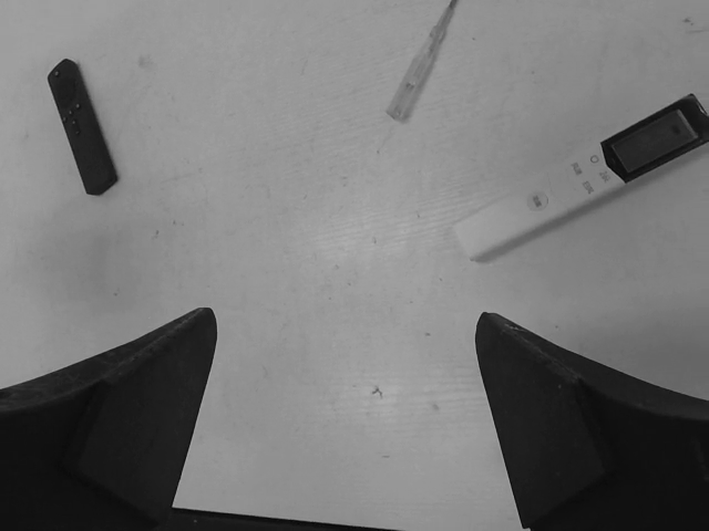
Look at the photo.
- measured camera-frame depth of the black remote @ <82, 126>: 44.7cm
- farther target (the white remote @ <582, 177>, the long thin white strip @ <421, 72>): the long thin white strip
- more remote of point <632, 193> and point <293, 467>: point <293, 467>
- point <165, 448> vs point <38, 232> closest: point <165, 448>
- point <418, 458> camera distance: 32.3cm
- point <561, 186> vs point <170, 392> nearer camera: point <170, 392>
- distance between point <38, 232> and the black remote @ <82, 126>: 14.1cm
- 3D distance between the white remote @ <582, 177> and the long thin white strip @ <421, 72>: 13.9cm
